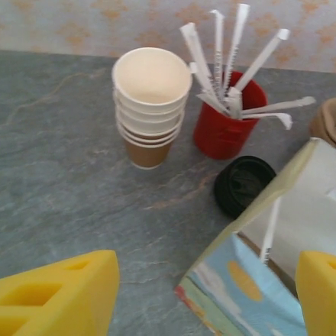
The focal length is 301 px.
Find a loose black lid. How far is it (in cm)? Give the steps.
Location: (243, 185)
Edge pixels: (218, 206), (261, 158)
Span in the image = sqrt((261 - 218)^2 + (206 - 158)^2) = 64 px
Actual span ≈ 9.8 cm
Depth = focal length * actual span / span in the image = 301 * 9.8 / 64 = 46.1 cm
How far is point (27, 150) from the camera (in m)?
0.458
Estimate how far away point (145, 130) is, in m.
0.370
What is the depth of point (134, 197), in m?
0.454
